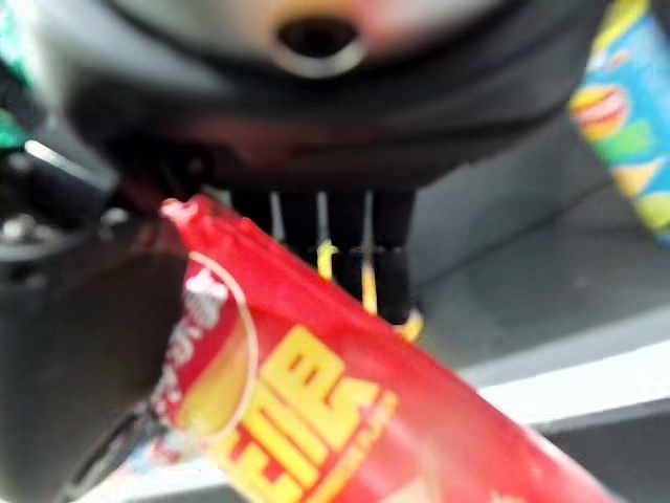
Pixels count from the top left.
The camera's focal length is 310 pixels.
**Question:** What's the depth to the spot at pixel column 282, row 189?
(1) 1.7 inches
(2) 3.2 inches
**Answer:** (2)

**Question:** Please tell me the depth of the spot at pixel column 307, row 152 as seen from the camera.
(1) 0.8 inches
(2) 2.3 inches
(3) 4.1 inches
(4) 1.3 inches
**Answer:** (2)

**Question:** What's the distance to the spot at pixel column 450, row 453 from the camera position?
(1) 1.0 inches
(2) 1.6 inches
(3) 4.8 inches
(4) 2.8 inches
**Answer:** (4)

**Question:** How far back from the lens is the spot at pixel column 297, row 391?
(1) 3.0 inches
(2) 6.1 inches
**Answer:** (1)

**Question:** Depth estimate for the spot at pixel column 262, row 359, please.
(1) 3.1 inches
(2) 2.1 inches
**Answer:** (1)

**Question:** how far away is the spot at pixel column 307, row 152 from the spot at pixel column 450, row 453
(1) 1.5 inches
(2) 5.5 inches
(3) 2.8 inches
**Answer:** (3)

